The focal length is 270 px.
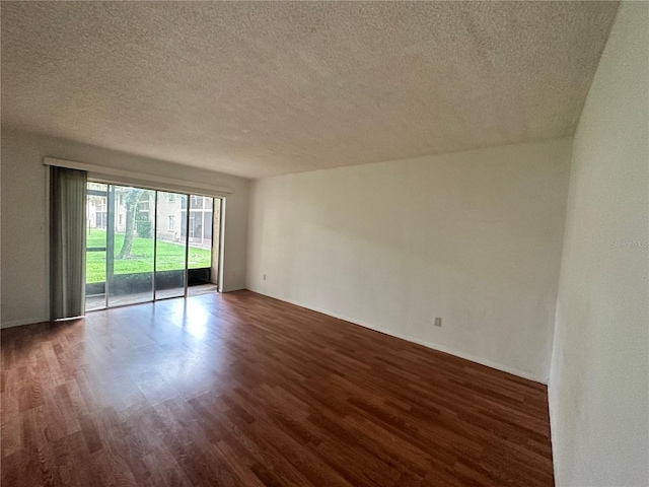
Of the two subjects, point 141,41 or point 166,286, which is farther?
point 166,286

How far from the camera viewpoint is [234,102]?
2.34m

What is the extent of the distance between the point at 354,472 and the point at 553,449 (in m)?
1.41

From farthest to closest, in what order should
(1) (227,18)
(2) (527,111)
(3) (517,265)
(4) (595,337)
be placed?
(3) (517,265) → (2) (527,111) → (1) (227,18) → (4) (595,337)

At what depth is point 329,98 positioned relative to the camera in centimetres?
221

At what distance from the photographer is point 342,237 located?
4602 millimetres

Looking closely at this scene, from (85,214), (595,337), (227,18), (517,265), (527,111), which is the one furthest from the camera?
(85,214)

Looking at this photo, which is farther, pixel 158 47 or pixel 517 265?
pixel 517 265

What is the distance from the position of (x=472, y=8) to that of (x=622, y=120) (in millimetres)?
801

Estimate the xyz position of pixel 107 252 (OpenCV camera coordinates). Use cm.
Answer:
(-343, 14, 435)

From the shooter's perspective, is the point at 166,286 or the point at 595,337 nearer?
the point at 595,337

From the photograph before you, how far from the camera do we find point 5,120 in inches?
119

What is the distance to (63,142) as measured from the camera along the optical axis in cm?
375

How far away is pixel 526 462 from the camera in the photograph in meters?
1.81

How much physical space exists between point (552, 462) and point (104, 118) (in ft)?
15.7

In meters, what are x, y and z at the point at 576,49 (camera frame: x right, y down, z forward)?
(1.37, -1.05, 1.49)

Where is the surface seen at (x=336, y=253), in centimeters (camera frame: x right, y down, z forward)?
(20, 16, 469)

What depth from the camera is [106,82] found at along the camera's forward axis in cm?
211

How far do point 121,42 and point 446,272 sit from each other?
12.1 ft

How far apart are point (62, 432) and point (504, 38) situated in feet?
12.0

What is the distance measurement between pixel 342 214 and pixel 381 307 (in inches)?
64.2

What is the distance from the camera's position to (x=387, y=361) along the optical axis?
3143 mm

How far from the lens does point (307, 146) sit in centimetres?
351
